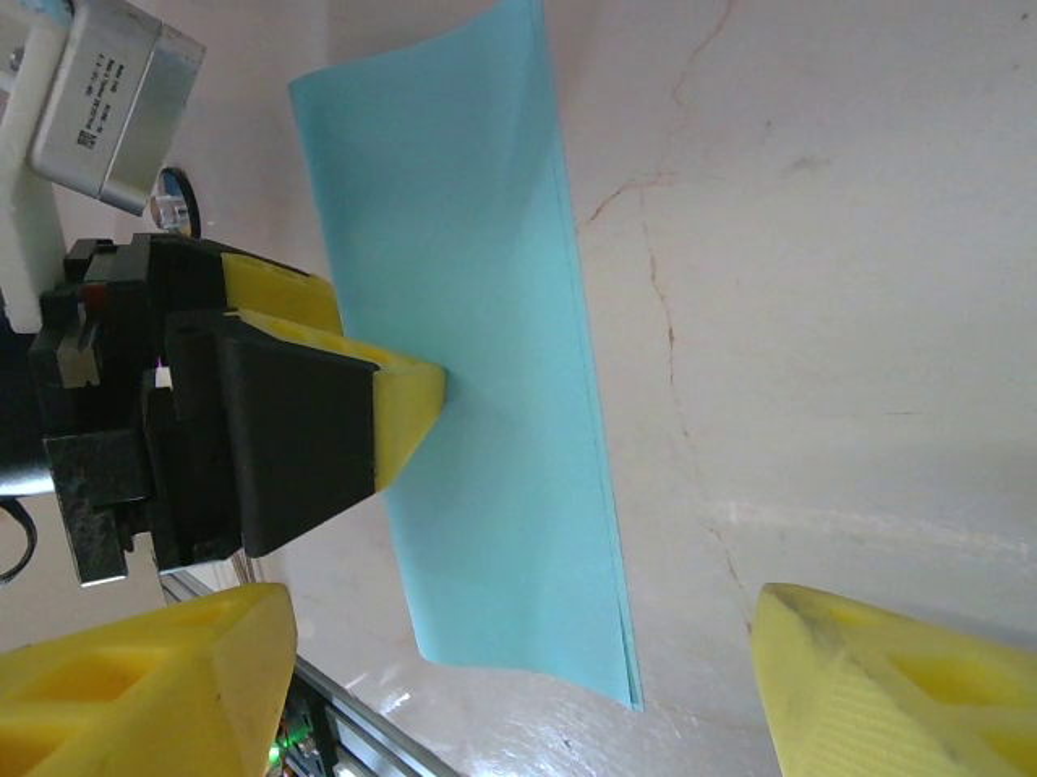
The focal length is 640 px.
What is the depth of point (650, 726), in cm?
18.4
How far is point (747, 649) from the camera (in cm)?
15.2
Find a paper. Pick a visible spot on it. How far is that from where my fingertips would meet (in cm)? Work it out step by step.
Where the fingertips would meet: pixel (524, 616), depth: about 9.4 cm
Paper: pixel (433, 138), depth: about 18.6 cm
Forward = object depth - fingertip depth = 18.6 - 9.4 = 9.2 cm
Right of the fingertips: about -2.5 cm
Down from the fingertips: about -10.7 cm
Straight-line distance = sqrt(forward^2 + right^2 + down^2) = sqrt(9.2^2 + (-2.5)^2 + (-10.7)^2) = 14.3 cm
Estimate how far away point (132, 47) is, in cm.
14.2
